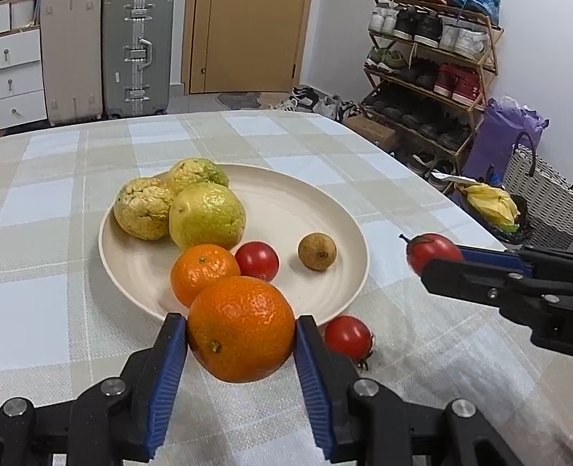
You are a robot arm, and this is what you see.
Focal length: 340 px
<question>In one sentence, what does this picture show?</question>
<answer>Two black grippers are handling fruit around a plate on a table in a room with a shoe rack in the background.</answer>
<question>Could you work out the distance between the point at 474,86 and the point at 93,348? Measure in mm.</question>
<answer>Approximately 1919 mm</answer>
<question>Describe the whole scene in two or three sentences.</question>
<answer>A black gripper holds an orange fruit in front of a pale plate with several round fruits on it, while a small red fruit lies beside the plate. Another black gripper reaches in from the right with a small red fruit at its tip. Behind the table are a shoe rack, a suitcase, drawers and a wooden door.</answer>
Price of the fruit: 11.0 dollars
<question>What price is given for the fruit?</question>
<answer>11.0 dollars</answer>
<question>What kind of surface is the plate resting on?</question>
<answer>A table with a pale checked covering</answer>
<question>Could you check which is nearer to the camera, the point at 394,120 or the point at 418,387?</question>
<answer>The point at 418,387</answer>
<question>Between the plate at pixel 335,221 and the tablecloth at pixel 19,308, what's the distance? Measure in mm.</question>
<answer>Approximately 310 mm</answer>
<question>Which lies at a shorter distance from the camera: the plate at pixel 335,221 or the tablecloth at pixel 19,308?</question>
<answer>The tablecloth</answer>
